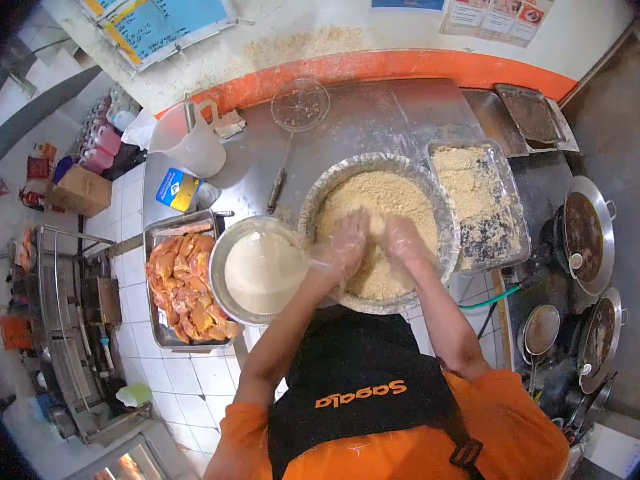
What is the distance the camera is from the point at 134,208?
5.584 ft

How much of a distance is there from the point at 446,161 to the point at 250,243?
584mm

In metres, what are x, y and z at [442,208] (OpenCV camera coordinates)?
(0.276, -0.071, 0.506)

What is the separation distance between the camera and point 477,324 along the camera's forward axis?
122.1 cm

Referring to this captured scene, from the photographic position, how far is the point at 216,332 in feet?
1.82

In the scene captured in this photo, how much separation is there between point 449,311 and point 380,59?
71.9cm

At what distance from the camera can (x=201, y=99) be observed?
585 millimetres

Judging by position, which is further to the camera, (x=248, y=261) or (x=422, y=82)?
(x=422, y=82)

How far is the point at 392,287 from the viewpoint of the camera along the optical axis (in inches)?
20.31

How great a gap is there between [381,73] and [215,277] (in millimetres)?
791

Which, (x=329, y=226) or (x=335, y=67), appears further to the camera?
(x=335, y=67)

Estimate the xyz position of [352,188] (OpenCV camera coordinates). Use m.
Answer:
(0.076, -0.120, 0.562)

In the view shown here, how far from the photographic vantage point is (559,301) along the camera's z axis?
1.927 feet

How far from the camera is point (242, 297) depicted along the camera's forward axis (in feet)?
1.88

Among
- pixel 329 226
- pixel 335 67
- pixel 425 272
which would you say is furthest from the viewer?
pixel 335 67

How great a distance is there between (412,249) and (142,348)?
6.970 ft

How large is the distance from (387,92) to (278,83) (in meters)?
0.35

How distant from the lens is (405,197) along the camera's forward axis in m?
0.56

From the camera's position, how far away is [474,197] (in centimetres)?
58.5

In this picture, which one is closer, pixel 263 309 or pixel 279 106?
pixel 263 309

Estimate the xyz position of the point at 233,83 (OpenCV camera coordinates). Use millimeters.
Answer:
(-257, -454, 578)

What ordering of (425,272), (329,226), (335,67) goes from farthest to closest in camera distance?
(335,67) → (329,226) → (425,272)

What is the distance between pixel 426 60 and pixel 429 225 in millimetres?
568
